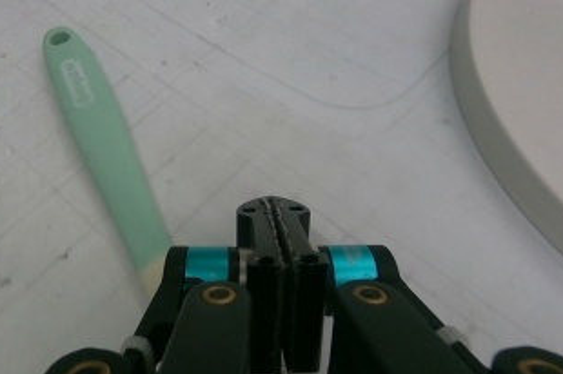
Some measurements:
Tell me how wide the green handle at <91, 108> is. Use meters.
0.016 m

